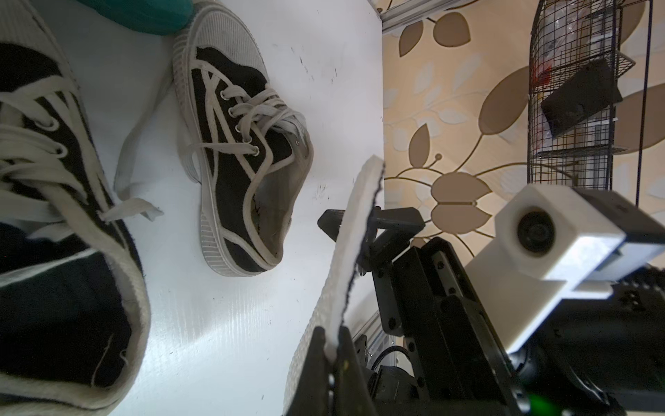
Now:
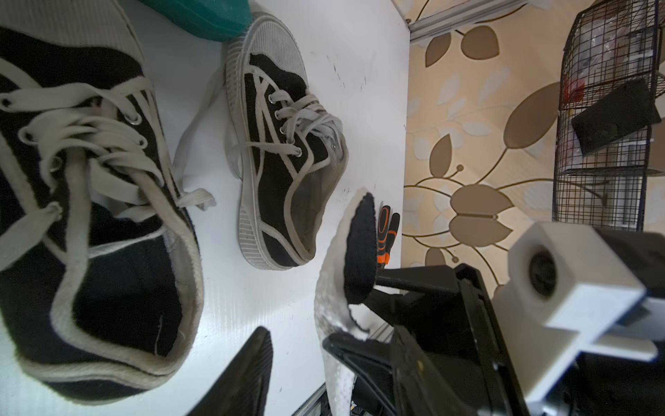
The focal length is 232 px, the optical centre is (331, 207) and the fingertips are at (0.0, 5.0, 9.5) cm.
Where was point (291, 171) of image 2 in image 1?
[248, 172]
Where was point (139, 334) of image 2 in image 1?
[73, 365]
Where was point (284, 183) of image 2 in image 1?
[241, 185]
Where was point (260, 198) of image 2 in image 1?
[218, 202]
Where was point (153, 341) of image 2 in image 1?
[92, 370]
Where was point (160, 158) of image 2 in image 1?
[86, 167]
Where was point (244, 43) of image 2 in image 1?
[189, 36]
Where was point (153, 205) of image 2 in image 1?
[68, 222]
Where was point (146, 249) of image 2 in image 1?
[83, 268]
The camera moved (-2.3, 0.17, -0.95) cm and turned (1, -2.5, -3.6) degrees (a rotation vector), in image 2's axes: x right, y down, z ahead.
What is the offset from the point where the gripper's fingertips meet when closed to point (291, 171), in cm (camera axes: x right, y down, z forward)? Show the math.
Match in image 1: (248, 172)
Lens distortion: small
Without the rotation = (248, 172) rotated by (-1, 2.5, 3.6) degrees = (262, 172)
Shift in x = 262 - 291 = -29 px
Pixels from centre = 262 - 331 = -69 px
Depth = (focal length · move right - pixels from centre · move ahead) / shift = (232 · (-2.3) - (-69) · (-0.95)) / (-29) = (-533.6 - 65.55) / (-29) = -599.15 / (-29) = 20.7 cm
Right of the camera ≈ -3.6 cm
Down from the camera ≈ -3.0 cm
From the fingertips = (right, down, depth) - fingertips = (-3.6, -3.0, 20.7) - (0.0, 5.0, 9.5) = (-3.6, -8.0, 11.2) cm
Between the fingers? no
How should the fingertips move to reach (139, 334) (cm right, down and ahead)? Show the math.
Match in image 1: (73, 365)
Lens distortion: small
Without the rotation = (73, 365) rotated by (-1, 2.5, 3.6) degrees = (83, 348)
Shift in x = 83 - 139 = -56 px
Pixels from centre = 83 - 331 = -248 px
Depth = (focal length · move right - pixels from centre · move ahead) / shift = (232 · (-2.3) - (-248) · (-0.95)) / (-56) = (-533.6 - 235.6) / (-56) = -769.2 / (-56) = 13.7 cm
Right of the camera ≈ -11.4 cm
Down from the camera ≈ 7.0 cm
From the fingertips = (right, down, depth) - fingertips = (-11.4, 7.0, 13.7) - (0.0, 5.0, 9.5) = (-11.4, 2.0, 4.2) cm
Between the fingers? no
